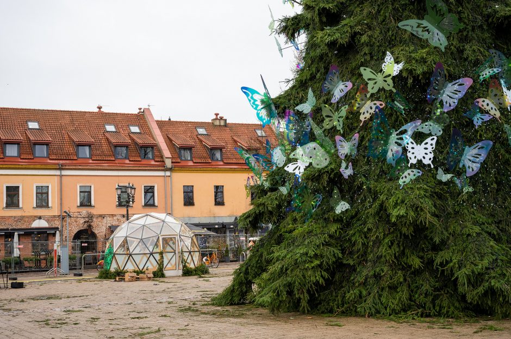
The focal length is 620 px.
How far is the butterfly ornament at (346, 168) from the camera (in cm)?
1054.7
